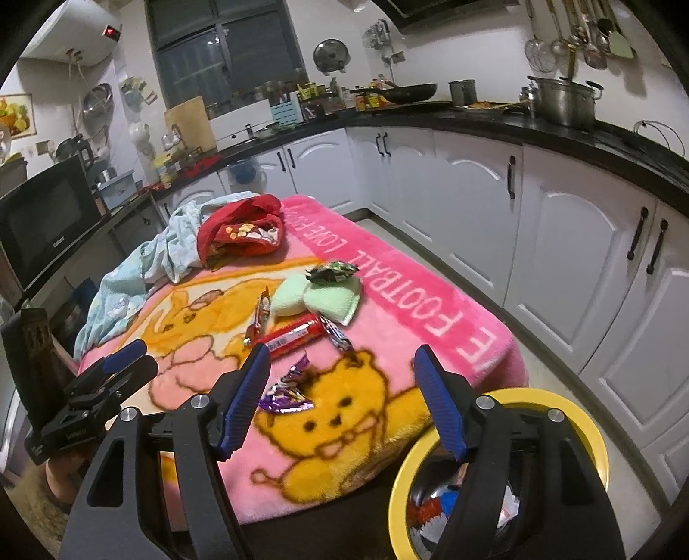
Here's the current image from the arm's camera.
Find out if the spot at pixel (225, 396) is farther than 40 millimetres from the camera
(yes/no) yes
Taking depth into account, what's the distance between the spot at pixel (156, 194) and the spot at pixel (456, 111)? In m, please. The estimated distance from the spot at pixel (456, 111) to the spot at pixel (156, 194) is 1.592 metres.
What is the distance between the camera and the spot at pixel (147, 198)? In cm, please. Seen from the camera, the spot at pixel (147, 198) lies at a depth of 116.3 centimetres.
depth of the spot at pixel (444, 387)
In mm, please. The camera is separated from the spot at pixel (444, 387) by 86 millimetres.
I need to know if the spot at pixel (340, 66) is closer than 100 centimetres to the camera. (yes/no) no
